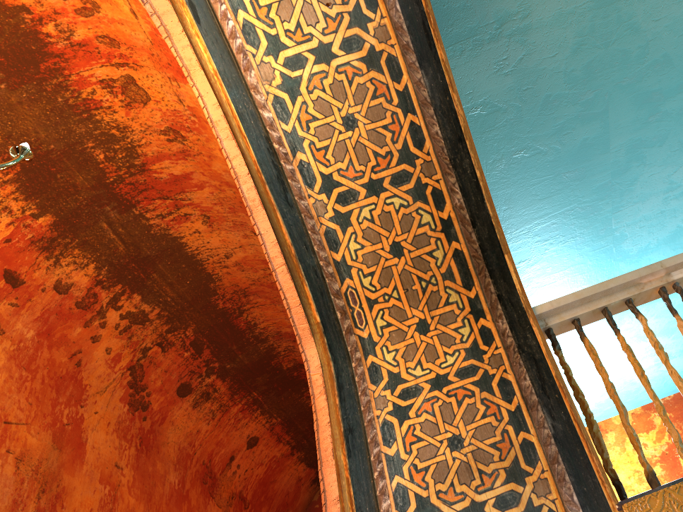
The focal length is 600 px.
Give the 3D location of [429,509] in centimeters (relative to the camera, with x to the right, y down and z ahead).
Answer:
(38, 108, 249)

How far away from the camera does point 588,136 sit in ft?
13.0

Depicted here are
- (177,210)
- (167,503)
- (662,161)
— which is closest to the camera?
(662,161)

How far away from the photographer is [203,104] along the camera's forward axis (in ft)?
10.8

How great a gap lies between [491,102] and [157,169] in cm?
244

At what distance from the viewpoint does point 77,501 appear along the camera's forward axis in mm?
4461

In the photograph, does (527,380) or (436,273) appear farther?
(436,273)

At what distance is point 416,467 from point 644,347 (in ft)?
13.7

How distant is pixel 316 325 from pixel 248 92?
1.22m

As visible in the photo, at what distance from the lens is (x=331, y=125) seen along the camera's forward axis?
324cm

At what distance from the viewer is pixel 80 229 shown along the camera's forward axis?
4842 millimetres

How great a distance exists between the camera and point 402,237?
3264 mm

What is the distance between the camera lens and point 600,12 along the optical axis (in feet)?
11.2

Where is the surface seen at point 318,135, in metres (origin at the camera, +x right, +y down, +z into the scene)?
(-0.12, -0.61, 3.25)

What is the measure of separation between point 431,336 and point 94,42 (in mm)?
2711

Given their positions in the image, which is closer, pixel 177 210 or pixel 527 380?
pixel 527 380

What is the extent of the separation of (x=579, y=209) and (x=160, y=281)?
133 inches

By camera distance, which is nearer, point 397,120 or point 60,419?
point 397,120

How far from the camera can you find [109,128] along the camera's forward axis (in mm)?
4555

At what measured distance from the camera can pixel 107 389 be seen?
518 centimetres

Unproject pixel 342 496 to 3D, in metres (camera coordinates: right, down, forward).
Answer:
(0.01, 1.08, 2.70)

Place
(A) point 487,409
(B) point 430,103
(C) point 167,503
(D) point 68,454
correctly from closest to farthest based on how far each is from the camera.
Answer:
(A) point 487,409 → (B) point 430,103 → (D) point 68,454 → (C) point 167,503

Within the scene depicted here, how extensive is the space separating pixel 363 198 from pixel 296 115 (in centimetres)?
53
